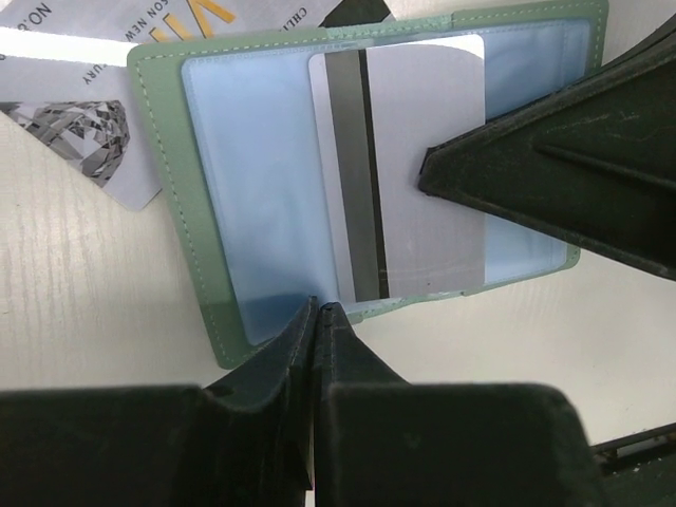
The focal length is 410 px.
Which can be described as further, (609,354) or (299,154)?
(609,354)

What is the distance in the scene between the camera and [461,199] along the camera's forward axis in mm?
134

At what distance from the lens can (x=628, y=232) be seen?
0.122m

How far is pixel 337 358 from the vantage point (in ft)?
0.296

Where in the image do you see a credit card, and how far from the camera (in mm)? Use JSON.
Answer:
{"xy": [412, 106], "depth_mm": 134}

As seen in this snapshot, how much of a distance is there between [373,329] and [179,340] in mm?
74

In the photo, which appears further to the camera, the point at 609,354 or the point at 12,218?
the point at 609,354

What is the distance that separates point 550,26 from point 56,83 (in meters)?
0.155

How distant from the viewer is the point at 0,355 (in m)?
0.123

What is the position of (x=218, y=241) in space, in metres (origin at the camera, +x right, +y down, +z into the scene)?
(-0.039, -0.005, 0.130)

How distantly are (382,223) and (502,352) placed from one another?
0.337 ft

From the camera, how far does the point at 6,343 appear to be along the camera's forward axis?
122mm

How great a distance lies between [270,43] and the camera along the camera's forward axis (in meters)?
0.119

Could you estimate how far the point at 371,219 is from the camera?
0.143 metres

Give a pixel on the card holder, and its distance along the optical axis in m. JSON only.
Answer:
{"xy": [264, 211], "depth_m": 0.131}

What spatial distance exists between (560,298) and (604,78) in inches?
4.78

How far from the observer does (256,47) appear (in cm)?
11.8

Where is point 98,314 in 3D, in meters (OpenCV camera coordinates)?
(-0.076, 0.017, 0.129)

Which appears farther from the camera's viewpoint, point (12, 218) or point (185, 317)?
point (185, 317)
